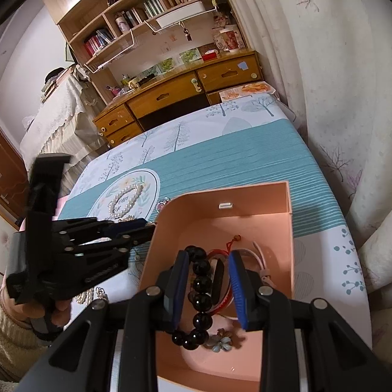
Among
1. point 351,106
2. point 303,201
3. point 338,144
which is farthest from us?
point 338,144

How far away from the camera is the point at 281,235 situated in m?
0.168

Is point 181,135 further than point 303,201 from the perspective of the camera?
Yes

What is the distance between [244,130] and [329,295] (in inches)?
11.70

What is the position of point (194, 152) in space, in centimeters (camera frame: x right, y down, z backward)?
(-0.3, -8.1, -33.6)

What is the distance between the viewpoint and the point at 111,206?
0.339m

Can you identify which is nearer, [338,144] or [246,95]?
[338,144]

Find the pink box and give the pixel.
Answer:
(289,229)

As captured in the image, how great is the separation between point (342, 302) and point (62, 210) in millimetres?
682

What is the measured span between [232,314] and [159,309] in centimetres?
9.1

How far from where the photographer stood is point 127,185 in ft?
1.195

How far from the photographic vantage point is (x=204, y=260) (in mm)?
146

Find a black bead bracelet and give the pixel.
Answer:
(200, 290)

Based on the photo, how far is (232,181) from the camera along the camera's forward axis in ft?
0.809

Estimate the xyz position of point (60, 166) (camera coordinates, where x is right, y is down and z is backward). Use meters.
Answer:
(-0.091, -0.021, -0.098)

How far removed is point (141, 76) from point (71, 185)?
1216 millimetres

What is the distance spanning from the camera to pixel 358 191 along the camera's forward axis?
182mm

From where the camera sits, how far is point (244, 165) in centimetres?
25.8

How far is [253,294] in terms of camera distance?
0.237 ft
